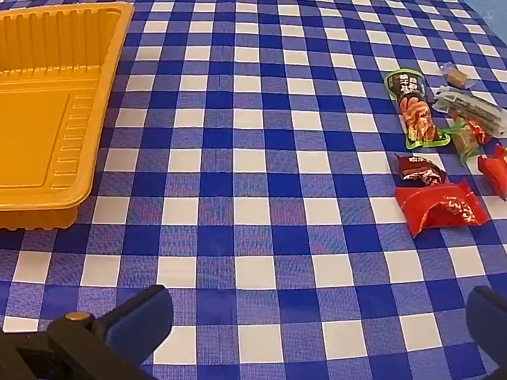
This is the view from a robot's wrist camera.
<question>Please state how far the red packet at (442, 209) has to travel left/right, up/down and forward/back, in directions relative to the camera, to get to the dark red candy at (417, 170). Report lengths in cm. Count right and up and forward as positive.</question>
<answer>[-1.3, +3.3, +3.9]</answer>
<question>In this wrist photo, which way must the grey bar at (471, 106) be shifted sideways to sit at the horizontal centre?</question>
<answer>left</answer>
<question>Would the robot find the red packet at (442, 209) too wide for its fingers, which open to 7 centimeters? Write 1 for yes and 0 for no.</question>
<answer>0</answer>
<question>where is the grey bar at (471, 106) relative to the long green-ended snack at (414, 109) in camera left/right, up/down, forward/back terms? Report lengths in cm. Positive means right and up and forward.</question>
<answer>[+7.0, +0.9, +2.2]</answer>
